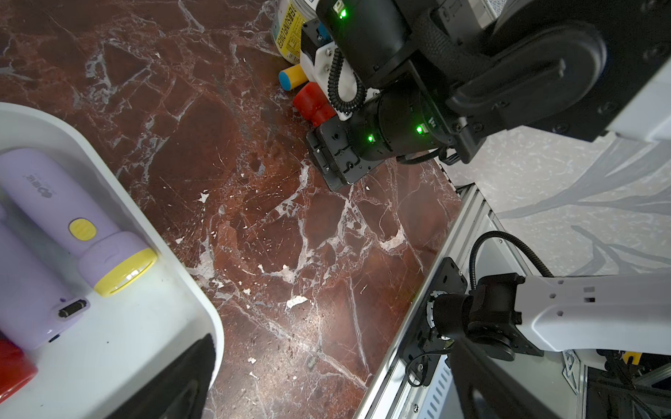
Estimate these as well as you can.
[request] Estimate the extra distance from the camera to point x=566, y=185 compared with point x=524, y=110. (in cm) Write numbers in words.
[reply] Thirty-five centimetres.
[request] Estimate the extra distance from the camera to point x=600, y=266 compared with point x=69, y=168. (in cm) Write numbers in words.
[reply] Thirty-two centimetres.
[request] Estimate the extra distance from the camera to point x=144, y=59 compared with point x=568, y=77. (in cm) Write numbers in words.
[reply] Sixteen centimetres.
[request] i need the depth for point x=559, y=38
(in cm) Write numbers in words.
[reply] Eleven centimetres.
